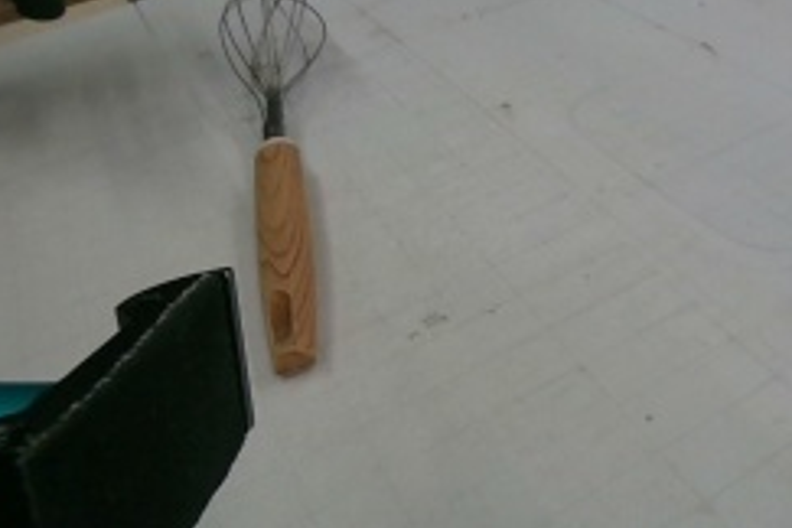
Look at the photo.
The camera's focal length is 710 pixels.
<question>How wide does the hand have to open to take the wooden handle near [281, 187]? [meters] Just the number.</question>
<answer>0.019</answer>
